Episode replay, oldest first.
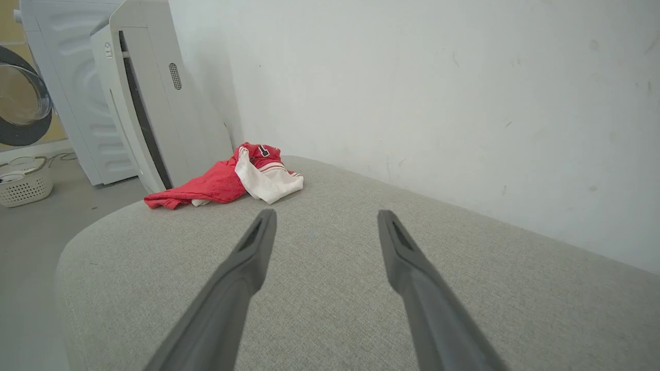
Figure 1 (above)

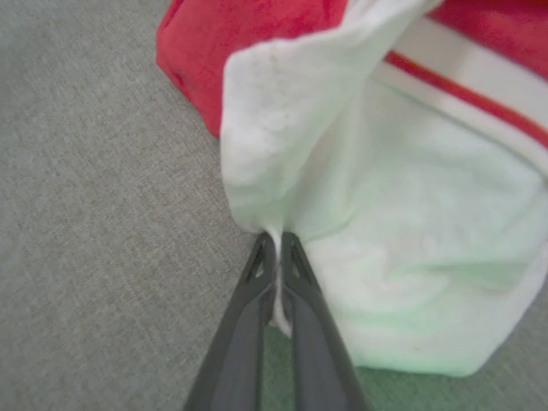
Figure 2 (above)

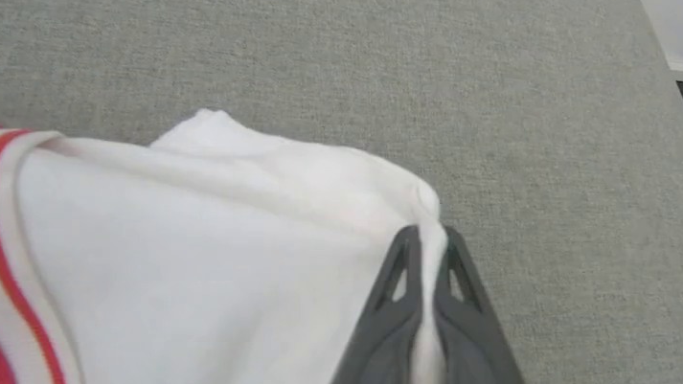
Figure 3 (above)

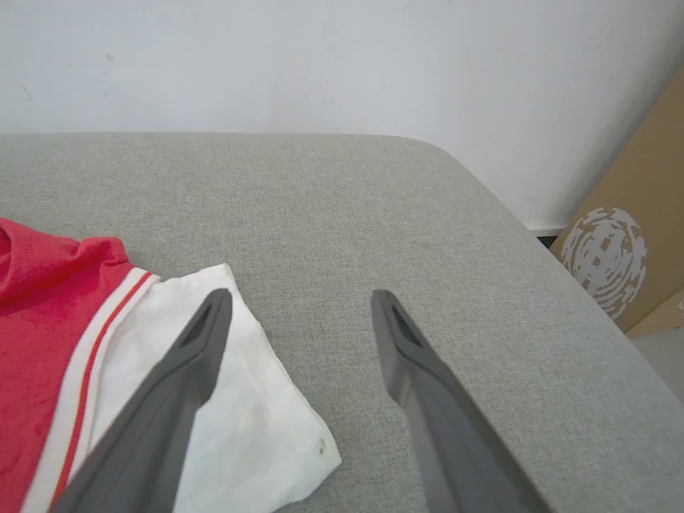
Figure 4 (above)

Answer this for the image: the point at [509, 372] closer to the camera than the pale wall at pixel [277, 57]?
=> Yes.
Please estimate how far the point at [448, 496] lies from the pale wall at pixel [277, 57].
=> 57.2 centimetres.
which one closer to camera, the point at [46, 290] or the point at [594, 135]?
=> The point at [46, 290].
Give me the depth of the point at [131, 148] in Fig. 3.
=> 16.8 centimetres.
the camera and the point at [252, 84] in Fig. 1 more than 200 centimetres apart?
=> No.
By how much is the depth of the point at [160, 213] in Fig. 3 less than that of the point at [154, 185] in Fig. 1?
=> 87.0 centimetres.
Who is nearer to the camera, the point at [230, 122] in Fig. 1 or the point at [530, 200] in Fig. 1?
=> The point at [530, 200] in Fig. 1.
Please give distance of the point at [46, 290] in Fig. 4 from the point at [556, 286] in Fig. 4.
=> 35.7 centimetres.
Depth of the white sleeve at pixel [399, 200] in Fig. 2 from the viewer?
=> 9.1 centimetres.
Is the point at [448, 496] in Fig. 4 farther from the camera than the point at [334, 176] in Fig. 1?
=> No.
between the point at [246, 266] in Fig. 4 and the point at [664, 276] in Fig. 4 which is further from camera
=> The point at [664, 276] in Fig. 4.
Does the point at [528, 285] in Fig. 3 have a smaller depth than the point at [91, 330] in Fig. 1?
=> Yes.
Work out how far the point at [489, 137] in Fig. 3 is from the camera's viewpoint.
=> 21.0 centimetres.
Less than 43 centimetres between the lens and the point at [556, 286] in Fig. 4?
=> Yes.
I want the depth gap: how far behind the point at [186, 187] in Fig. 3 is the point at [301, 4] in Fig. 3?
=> 6.9 centimetres.
